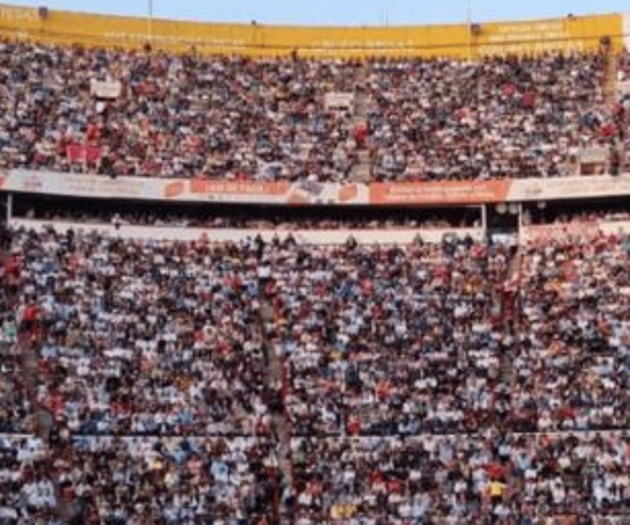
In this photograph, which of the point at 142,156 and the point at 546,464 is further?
the point at 142,156

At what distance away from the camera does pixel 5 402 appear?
4229cm

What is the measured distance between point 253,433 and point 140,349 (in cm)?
485

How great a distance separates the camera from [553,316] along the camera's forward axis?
4733 cm

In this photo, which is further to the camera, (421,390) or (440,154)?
(440,154)

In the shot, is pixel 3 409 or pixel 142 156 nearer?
pixel 3 409

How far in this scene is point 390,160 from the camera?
54618mm

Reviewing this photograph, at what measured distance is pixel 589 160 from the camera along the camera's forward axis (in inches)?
2098

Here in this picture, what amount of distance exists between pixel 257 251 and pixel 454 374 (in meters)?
9.47

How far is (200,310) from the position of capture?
47.7 m

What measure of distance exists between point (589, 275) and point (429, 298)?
5457 mm

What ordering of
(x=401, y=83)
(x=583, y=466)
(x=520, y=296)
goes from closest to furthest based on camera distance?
(x=583, y=466) → (x=520, y=296) → (x=401, y=83)

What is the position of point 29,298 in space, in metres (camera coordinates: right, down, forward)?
(-9.13, 1.15, 46.71)

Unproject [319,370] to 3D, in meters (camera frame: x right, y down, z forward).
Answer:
(0.13, 3.39, 45.89)

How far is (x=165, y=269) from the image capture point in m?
49.6

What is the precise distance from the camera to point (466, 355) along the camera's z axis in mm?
46255

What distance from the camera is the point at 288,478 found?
42.0 metres

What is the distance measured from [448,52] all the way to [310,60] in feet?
19.1

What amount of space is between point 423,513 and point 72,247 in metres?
16.3

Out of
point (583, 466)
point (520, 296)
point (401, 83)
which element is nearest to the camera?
point (583, 466)

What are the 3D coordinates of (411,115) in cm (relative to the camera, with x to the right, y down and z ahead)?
(379, -576, 5736)

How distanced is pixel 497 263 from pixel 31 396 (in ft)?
56.0

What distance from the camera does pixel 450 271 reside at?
50391 mm
